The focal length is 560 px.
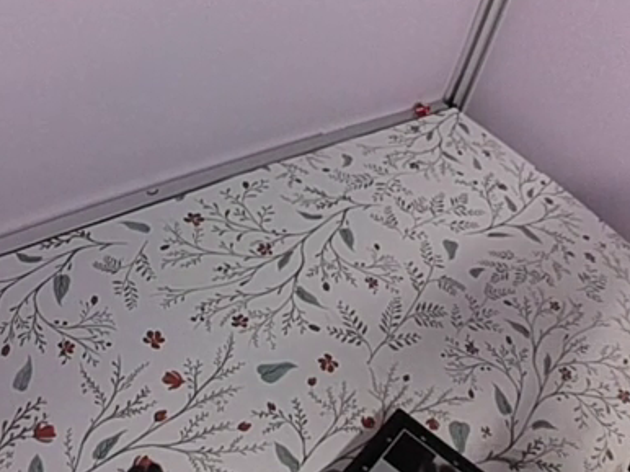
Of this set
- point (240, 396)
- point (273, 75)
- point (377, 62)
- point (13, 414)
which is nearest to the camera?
point (13, 414)

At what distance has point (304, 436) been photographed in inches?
15.69

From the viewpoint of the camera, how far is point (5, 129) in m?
0.409

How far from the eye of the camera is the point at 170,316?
446 mm

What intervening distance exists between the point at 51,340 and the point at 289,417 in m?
0.194

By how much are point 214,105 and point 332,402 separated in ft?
1.060

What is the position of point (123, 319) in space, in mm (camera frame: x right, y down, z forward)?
(-155, 69, 431)

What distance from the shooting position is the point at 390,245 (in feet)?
1.886

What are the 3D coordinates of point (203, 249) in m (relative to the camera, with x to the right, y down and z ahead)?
(-0.103, 0.012, 0.509)

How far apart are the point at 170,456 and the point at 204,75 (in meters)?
0.354

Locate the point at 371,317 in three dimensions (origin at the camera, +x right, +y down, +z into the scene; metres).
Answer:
(0.051, 0.074, 0.499)

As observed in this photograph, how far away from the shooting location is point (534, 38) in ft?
2.514

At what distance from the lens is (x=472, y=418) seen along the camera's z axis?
1.452 feet

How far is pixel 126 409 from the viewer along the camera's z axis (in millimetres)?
377

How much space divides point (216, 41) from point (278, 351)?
29.4 cm

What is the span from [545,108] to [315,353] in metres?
0.568

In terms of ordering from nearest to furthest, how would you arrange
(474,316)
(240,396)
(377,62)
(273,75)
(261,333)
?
(240,396) < (261,333) < (474,316) < (273,75) < (377,62)

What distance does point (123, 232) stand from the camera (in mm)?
496

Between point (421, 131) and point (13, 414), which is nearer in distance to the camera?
point (13, 414)

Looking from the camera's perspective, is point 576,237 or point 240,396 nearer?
point 240,396

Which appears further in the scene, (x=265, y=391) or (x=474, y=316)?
(x=474, y=316)

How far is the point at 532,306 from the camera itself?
0.559 meters

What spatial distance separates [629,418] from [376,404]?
0.272 m
